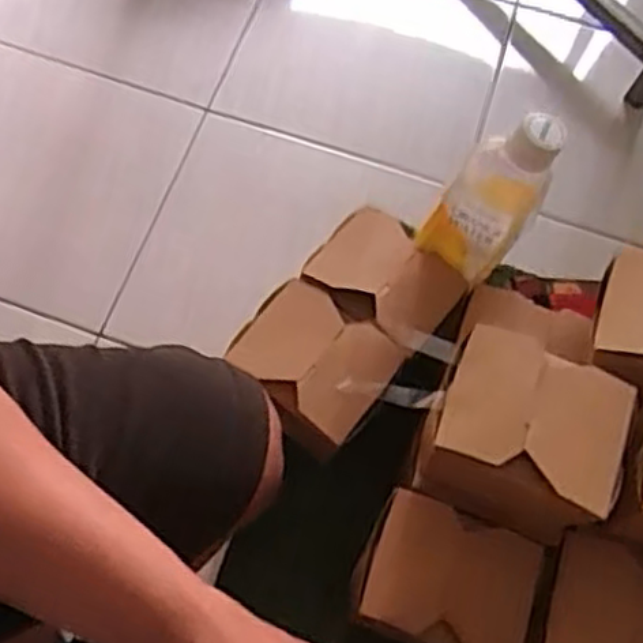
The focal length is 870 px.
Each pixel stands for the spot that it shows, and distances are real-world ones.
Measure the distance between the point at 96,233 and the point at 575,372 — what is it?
85.0 cm

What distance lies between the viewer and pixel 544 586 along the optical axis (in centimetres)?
55.1

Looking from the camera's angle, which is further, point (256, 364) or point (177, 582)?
point (256, 364)

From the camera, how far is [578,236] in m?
1.308

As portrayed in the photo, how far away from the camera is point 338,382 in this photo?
57.0 centimetres

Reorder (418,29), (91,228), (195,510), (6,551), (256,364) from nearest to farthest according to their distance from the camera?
(6,551)
(195,510)
(256,364)
(91,228)
(418,29)

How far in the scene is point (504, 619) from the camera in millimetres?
537

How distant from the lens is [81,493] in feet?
1.387

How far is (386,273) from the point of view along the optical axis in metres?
0.620

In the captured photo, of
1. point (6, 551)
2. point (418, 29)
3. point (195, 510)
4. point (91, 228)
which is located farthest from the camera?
point (418, 29)

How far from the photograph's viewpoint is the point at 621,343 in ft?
1.763

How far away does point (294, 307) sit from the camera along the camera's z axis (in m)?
0.600

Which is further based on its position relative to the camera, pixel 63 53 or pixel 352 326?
pixel 63 53

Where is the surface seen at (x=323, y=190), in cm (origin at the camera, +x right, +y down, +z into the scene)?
(0.2, -19.1, 125.4)

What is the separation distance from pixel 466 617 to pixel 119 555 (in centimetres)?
22.8

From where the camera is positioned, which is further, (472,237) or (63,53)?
(63,53)

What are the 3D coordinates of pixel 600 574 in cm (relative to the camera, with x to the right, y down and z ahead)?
(16.5, 15.0, 55.2)

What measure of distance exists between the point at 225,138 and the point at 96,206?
224mm

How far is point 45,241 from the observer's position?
121.3cm

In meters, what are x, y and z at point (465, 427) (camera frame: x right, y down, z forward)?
(0.079, 0.058, 0.502)

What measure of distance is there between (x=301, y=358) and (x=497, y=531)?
0.160 m

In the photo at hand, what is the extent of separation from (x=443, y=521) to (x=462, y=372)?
0.103 metres

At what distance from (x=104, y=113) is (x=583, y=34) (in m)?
0.889
